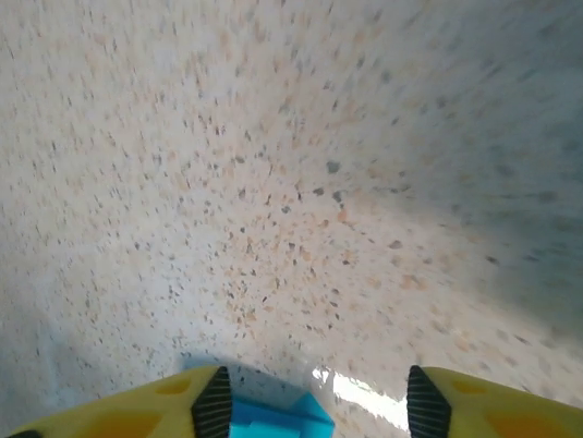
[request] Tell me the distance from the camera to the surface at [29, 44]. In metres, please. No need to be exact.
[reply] 0.23 m
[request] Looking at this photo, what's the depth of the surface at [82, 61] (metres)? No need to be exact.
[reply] 0.20 m
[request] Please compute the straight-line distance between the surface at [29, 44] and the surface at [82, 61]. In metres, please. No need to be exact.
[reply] 0.05 m
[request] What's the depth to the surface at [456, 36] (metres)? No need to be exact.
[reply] 0.10 m
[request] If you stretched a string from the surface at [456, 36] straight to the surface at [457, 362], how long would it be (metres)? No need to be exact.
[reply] 0.08 m
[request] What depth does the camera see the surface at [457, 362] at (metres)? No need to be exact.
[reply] 0.11 m
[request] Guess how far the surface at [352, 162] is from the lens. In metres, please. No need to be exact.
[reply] 0.12 m
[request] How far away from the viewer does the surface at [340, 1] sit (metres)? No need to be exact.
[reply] 0.12 m
